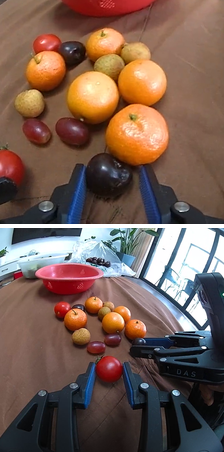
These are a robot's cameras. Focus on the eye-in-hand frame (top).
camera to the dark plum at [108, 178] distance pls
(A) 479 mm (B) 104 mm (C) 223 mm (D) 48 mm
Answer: B
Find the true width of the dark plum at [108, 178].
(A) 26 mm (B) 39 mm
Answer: A
